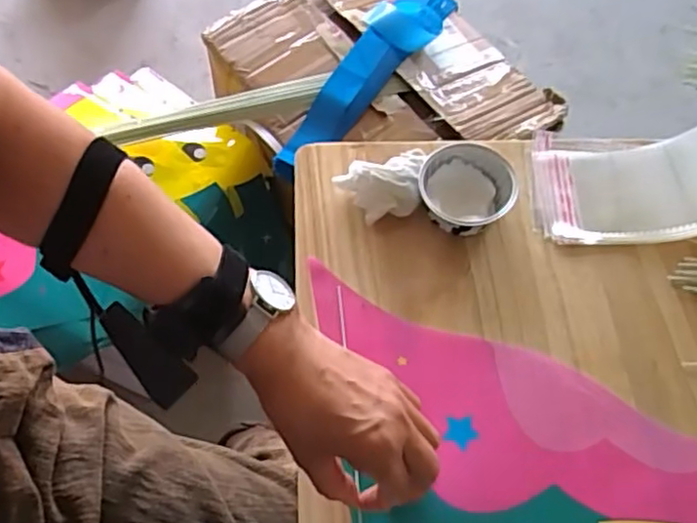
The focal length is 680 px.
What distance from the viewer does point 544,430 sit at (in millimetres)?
524

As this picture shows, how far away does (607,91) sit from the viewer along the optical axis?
1.42 meters

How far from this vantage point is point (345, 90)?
2.946 feet

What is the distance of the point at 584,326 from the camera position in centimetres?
56.5

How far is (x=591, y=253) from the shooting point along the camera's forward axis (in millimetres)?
601

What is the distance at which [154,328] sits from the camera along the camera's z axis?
40.3 cm

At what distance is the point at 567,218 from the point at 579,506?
24.2 cm

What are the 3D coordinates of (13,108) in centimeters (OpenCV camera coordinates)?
(-17.7, -8.1, 34.7)

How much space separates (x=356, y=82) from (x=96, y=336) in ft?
1.53

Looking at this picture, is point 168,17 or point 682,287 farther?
point 168,17

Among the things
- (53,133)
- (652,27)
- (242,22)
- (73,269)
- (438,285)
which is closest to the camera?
(53,133)

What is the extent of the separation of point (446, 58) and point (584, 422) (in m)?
0.61

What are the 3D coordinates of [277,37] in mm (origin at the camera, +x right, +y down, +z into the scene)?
(-102, -319, 959)

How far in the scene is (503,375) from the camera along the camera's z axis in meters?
0.54

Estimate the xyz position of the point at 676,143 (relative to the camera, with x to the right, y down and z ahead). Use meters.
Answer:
(0.294, -0.106, 0.630)

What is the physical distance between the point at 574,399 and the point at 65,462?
1.237 ft

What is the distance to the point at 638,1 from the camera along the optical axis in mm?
1602

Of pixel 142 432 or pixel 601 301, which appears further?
pixel 601 301

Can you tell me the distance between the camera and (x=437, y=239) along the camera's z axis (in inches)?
23.64

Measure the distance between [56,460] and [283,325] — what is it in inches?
7.25

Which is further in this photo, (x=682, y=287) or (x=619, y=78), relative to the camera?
(x=619, y=78)

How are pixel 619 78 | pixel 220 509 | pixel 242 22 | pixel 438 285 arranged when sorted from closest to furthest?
pixel 220 509
pixel 438 285
pixel 242 22
pixel 619 78

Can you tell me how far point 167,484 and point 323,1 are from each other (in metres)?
0.75
